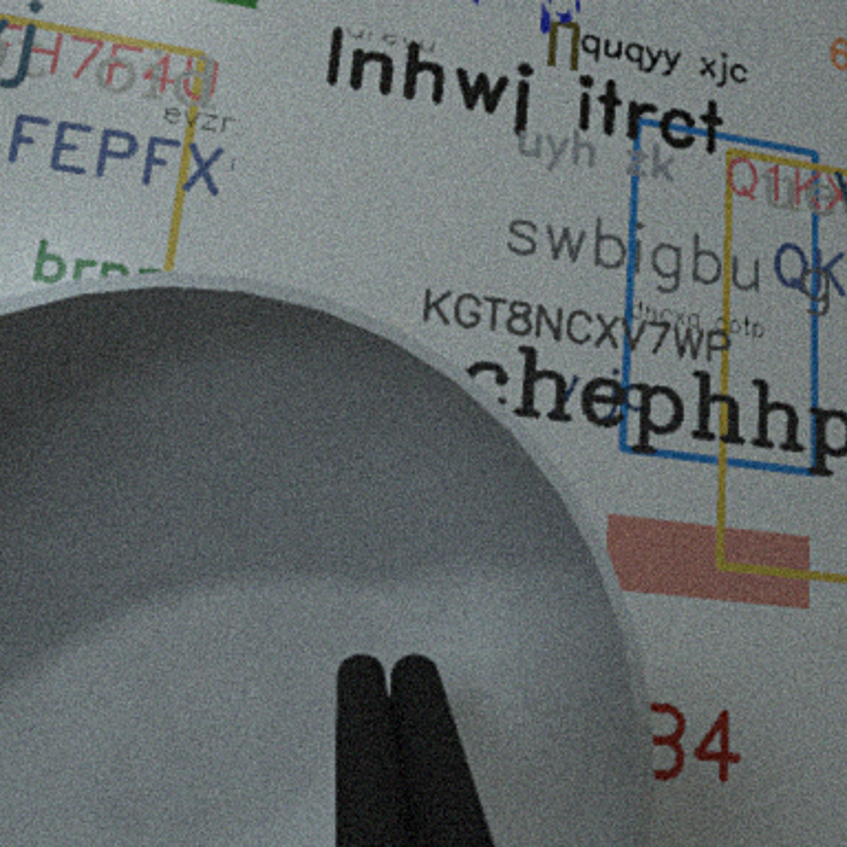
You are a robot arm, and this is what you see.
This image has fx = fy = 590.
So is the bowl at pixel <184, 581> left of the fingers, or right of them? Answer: left
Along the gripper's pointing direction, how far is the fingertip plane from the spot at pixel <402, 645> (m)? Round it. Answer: 0.04
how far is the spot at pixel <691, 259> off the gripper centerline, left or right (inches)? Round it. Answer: right: 4
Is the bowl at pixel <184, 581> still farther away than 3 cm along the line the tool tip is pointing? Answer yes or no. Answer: yes
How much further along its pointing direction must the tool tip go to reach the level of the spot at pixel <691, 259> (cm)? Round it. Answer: 8
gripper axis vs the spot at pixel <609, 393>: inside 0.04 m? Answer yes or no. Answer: no
